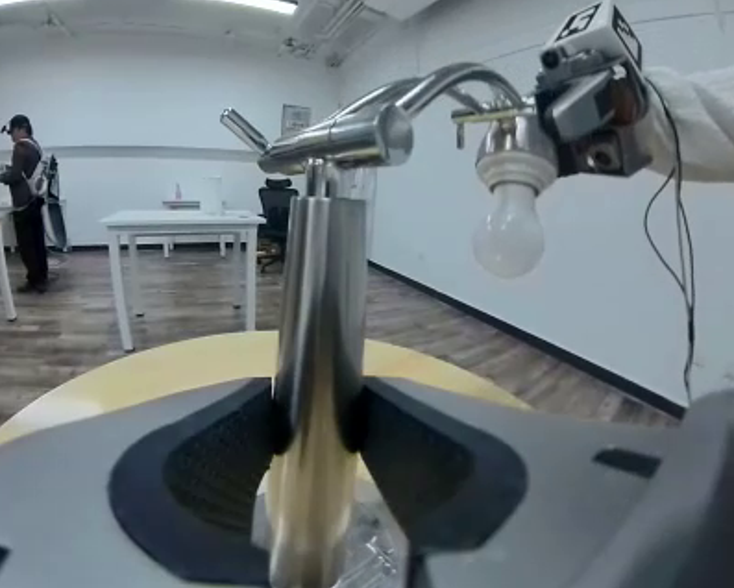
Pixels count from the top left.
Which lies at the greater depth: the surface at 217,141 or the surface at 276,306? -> The surface at 217,141.
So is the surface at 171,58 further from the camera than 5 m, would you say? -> No.
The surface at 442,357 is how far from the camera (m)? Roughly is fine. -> 1.8 m.
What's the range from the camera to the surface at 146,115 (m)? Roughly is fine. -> 2.5 m.
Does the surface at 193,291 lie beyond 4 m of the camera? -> No.
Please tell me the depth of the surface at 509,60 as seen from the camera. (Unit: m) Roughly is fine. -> 1.7 m.
